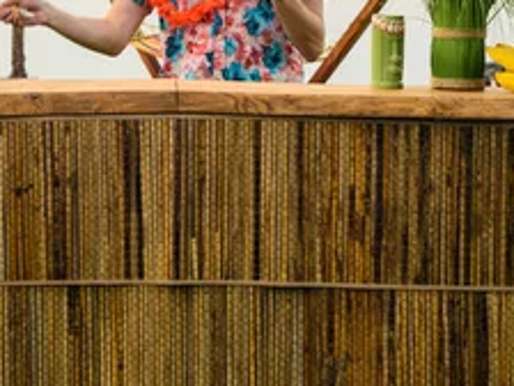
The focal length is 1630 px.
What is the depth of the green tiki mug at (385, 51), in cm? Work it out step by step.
Edges: (388, 14), (388, 90)
Real span ≈ 17.0 cm
Span in the image = 90 - 14 = 76 px
Depth = focal length · real span / span in the image = 1630 · 17.0 / 76 = 364.6 cm
